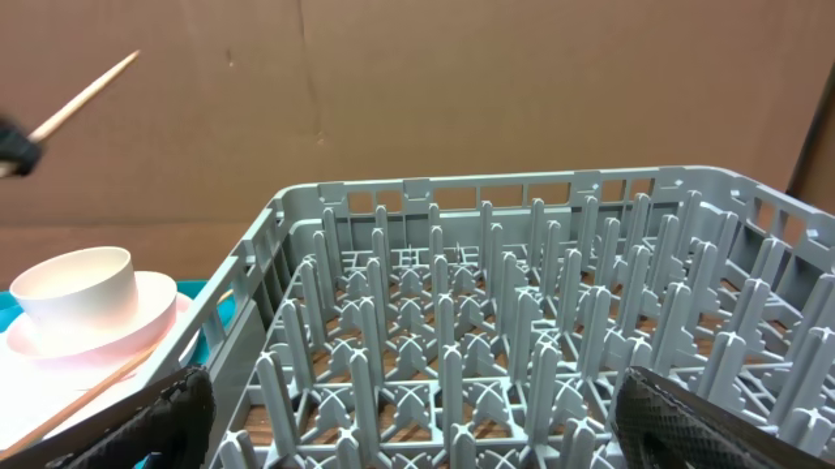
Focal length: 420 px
### If this photo were flipped vertically, would the white cup near (73, 292) appear on the left or right side of the gripper?
left

### Suppose the white cup near (73, 292) gets flicked horizontally so it leaves the picture as soon as possible. Does it go left or right?
left

